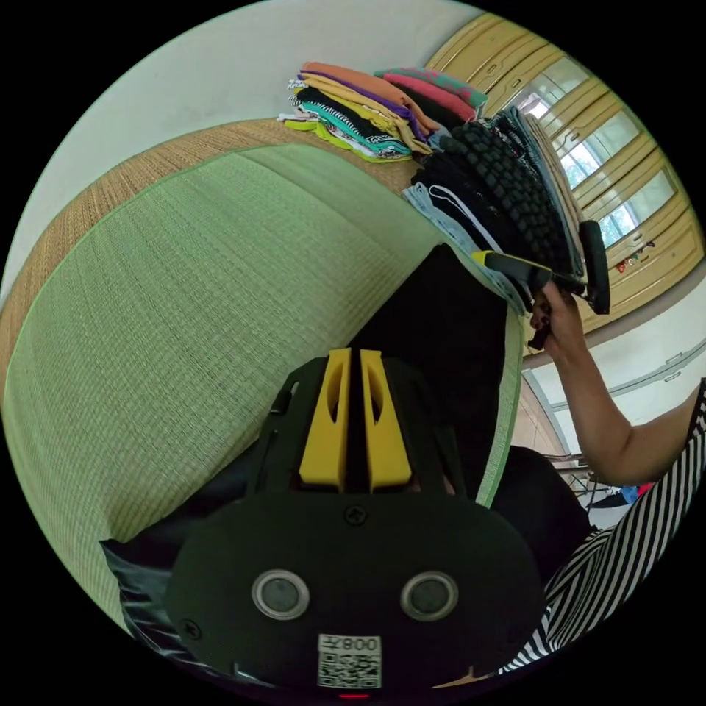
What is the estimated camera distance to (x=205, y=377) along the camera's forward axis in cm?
11.5

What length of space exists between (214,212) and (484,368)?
13.09 inches

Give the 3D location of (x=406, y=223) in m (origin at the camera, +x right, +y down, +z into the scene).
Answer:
(0.072, -0.191, 0.248)

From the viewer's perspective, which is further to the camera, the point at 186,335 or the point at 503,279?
the point at 503,279

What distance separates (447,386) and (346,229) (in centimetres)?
19.2

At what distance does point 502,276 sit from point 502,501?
33.4cm

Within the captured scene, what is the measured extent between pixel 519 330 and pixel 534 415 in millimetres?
1260

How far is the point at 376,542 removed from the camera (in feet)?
0.13

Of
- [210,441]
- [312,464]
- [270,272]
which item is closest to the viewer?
[312,464]

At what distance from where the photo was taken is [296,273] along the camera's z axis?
0.527 feet

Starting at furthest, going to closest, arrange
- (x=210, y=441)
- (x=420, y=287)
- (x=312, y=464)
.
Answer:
1. (x=420, y=287)
2. (x=210, y=441)
3. (x=312, y=464)

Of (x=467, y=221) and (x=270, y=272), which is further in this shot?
(x=467, y=221)

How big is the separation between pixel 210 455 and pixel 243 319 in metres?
0.09

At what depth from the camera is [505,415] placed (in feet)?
0.68

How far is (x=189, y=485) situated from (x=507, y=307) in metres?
0.45

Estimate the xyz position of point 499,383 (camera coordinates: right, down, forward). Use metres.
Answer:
(0.176, 0.028, 0.216)

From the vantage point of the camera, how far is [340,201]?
0.21 meters

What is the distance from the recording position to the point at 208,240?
13.8 centimetres

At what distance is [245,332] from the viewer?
0.435ft

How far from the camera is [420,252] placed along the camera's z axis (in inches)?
9.24

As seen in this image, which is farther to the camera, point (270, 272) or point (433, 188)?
point (433, 188)

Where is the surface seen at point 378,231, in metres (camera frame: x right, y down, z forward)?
(0.028, -0.153, 0.217)

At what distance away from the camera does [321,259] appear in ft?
0.57
